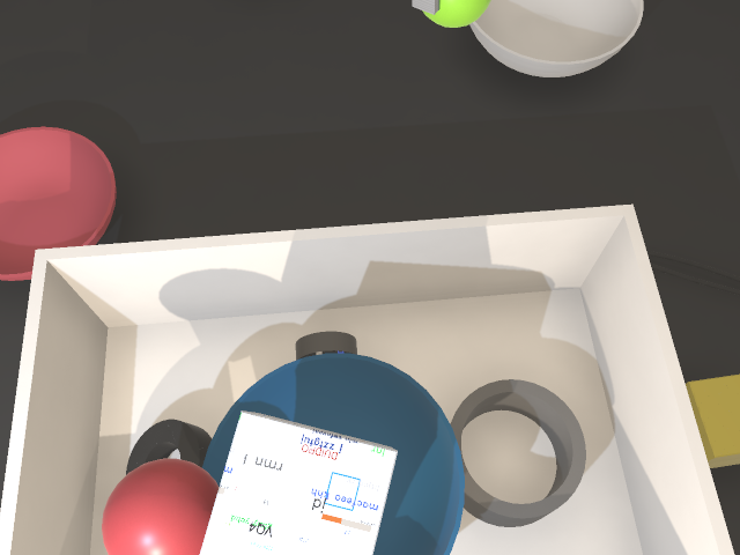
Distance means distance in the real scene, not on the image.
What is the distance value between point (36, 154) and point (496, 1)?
45.7 centimetres

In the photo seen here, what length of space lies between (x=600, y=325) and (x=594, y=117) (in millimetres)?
228

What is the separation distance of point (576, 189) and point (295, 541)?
41.7 cm

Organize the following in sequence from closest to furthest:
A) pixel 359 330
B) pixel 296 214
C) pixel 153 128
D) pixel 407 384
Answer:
1. pixel 407 384
2. pixel 359 330
3. pixel 296 214
4. pixel 153 128

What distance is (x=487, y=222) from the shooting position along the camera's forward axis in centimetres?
47.7

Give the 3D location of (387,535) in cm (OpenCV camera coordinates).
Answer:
(1.2, 16.5, 45.4)

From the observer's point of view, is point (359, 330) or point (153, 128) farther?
point (153, 128)

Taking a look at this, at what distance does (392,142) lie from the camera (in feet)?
2.14

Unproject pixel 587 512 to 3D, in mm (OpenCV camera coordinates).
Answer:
(157, 169, 506)

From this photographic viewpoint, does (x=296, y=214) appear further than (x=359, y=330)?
Yes

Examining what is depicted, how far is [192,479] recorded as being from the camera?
1.291 feet

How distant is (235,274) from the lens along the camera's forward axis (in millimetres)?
508

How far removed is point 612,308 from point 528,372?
83 millimetres

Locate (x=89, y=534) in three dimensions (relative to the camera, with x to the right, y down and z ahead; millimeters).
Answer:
(-195, 179, 500)

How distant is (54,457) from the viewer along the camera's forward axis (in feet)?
1.49

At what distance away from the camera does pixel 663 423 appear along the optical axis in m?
0.44

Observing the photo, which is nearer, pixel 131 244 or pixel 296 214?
pixel 131 244

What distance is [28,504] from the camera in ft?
1.36

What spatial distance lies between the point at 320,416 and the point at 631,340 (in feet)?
0.72

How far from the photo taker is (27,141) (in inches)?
24.33

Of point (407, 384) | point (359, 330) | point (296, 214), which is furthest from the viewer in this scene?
point (296, 214)

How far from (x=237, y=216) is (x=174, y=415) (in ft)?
0.59

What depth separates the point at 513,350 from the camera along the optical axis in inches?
22.07
